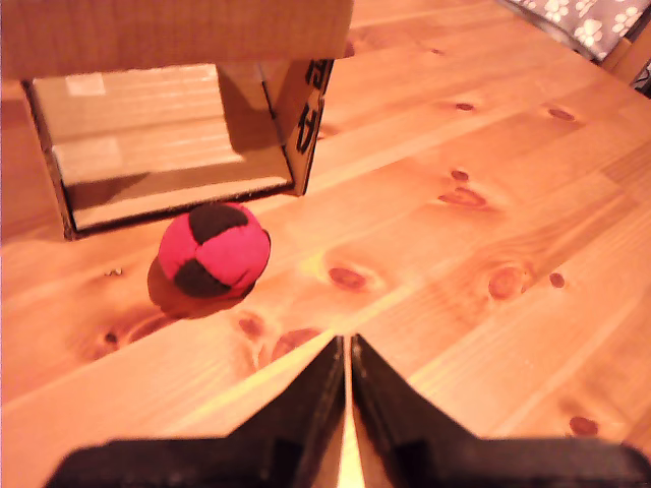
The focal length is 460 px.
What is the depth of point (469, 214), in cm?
34.6
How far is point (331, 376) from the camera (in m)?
0.101
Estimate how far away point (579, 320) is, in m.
0.300
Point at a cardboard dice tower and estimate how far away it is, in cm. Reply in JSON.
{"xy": [173, 106], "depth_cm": 29.0}
